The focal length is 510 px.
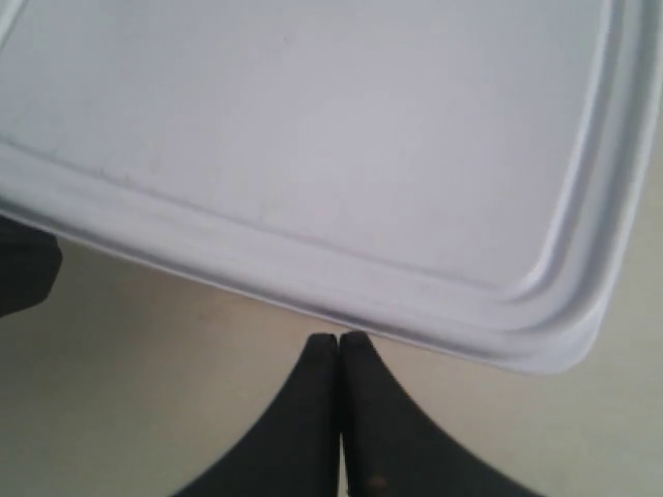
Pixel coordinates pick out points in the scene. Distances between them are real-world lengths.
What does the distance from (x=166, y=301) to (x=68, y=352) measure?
0.038 metres

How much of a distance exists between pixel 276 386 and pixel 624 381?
0.369 feet

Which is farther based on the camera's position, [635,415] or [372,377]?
[635,415]

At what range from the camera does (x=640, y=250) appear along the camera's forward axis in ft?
0.576

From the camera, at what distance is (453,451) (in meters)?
0.070

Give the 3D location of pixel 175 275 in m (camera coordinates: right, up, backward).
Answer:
(-0.057, -0.017, -0.188)

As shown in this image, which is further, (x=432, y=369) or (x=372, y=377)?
(x=432, y=369)

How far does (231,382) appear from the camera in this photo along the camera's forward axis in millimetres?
175

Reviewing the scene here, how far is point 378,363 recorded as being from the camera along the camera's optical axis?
99 mm

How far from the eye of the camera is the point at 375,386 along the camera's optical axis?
0.090 meters

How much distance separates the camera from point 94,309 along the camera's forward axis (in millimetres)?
187

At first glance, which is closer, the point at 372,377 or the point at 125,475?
the point at 372,377

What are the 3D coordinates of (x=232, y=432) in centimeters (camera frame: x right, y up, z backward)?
(-3.2, -6.8, -17.1)

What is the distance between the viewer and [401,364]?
0.172m

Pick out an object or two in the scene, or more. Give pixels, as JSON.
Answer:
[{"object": "container", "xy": [310, 136]}]

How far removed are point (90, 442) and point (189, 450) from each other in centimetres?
3.4

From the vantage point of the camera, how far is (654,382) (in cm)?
16.3

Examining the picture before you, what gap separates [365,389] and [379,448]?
0.018m
